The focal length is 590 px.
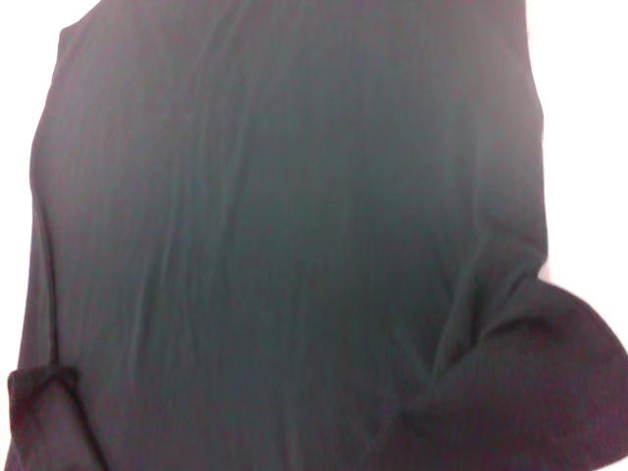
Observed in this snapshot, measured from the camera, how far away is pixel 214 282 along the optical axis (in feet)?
1.317

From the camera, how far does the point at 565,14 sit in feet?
0.996

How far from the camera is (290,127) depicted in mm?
405

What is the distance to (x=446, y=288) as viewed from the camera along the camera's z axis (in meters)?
0.290

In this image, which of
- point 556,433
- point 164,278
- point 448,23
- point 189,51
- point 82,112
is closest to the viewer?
point 556,433

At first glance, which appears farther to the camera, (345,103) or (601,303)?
(345,103)

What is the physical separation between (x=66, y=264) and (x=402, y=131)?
34.8cm

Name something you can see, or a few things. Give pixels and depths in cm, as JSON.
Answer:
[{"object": "black shirt", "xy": [286, 236], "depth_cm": 37.2}]

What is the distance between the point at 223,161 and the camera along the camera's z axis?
44.0 centimetres

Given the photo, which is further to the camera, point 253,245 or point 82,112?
point 82,112

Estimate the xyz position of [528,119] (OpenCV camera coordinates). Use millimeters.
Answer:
(102, -58, 294)

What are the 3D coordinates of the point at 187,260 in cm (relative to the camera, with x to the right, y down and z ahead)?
(-9.5, 1.7, 42.7)

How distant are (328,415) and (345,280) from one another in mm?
73

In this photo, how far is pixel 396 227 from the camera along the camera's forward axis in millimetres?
322

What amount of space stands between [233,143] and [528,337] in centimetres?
26.5

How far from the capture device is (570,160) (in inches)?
10.83

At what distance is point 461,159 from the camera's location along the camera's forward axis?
1.017ft

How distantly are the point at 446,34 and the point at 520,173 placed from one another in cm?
10.7
